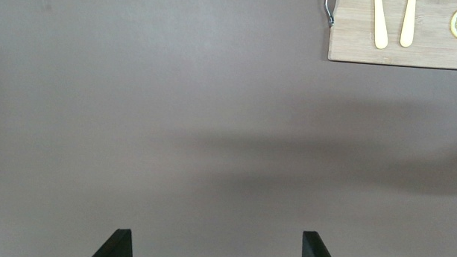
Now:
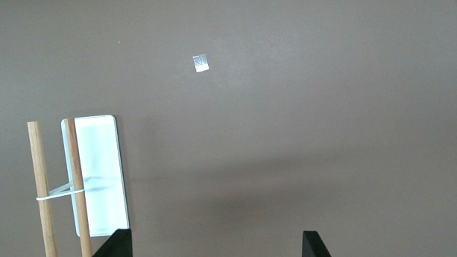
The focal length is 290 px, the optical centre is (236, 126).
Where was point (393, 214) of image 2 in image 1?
[215, 197]
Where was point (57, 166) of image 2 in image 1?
out of view
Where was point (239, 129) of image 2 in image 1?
[76, 81]
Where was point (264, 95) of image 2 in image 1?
[107, 52]
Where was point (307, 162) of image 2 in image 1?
[140, 130]
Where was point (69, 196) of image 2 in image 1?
out of view
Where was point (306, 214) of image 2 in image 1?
[131, 181]
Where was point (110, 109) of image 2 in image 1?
out of view
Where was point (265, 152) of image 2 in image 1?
[99, 111]
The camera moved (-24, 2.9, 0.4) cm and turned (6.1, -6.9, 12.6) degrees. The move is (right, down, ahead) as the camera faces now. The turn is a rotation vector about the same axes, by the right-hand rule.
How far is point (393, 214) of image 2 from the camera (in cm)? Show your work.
Match in image 1: (215, 197)
Lens distortion: small
Corrected for the turn = (215, 197) rotated by (-6.1, 6.9, -12.6) degrees = (270, 230)
Parallax in x = 270 - 393 = -123 px
Pixels from centre = 270 - 236 = 34 px
Depth = (focal length * move right - pixels from centre * move ahead) / parallax = (290 * (-24) - 34 * 0.4) / (-123) = (-6960 - 13.6) / (-123) = -6973.6 / (-123) = 56.7 cm
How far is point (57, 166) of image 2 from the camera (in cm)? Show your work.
Match in image 1: out of view, so can't triangulate
Estimated depth: about 57.6 cm
